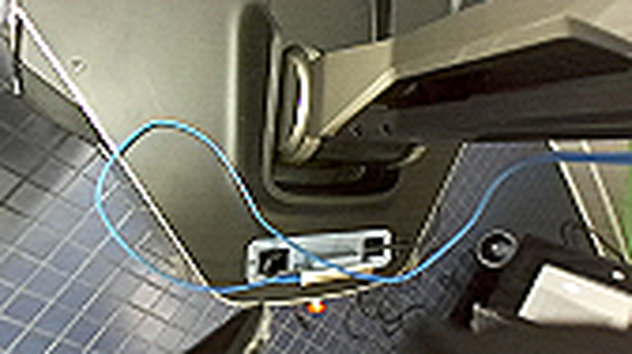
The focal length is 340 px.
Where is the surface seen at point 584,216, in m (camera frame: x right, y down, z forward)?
(1.323, 0.150, 1.611)

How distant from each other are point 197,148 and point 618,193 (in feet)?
5.670

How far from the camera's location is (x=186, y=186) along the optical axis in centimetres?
36.5

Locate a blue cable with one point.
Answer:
[171, 126]

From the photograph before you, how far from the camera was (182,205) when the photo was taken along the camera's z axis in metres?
0.364

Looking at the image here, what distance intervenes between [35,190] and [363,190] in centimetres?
55.2

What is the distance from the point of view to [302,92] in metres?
0.329

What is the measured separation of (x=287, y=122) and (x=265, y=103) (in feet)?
0.116

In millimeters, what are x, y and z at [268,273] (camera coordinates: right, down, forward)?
(-49, 102, 392)

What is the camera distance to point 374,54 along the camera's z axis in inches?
9.94

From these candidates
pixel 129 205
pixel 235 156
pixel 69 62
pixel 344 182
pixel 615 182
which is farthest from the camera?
pixel 615 182

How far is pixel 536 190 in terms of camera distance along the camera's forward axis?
53.11 inches

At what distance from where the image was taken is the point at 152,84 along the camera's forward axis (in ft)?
1.124

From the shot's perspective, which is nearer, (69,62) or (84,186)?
(69,62)

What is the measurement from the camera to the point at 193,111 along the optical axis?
363 mm

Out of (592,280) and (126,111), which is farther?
(592,280)

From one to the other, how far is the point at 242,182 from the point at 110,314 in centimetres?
49.1

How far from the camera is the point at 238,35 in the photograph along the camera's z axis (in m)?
0.378
